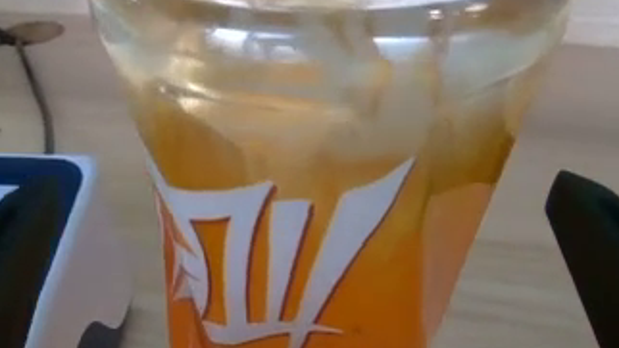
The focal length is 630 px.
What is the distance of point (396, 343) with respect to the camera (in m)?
0.10

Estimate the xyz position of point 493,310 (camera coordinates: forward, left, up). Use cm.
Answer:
(23.8, -6.8, -5.1)

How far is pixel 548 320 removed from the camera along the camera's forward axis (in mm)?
235

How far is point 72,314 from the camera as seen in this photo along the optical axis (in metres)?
0.17

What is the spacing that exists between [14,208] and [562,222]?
0.322 feet

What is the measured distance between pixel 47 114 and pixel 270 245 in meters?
0.31

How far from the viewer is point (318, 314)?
0.298 feet

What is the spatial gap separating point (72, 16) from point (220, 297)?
0.45m

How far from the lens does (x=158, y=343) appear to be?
22.2cm

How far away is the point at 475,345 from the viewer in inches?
8.84

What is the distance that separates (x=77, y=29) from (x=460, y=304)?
13.86 inches

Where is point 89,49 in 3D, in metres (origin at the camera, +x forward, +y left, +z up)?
(0.432, 0.152, 0.086)

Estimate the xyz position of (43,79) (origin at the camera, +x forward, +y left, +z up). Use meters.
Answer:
(0.397, 0.170, 0.060)

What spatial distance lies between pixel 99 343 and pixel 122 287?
2.7 cm

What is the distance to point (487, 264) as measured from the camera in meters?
0.26

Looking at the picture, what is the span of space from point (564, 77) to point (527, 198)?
0.411 feet

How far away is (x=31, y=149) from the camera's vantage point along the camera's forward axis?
33.0 centimetres

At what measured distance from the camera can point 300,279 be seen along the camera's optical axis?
87 mm
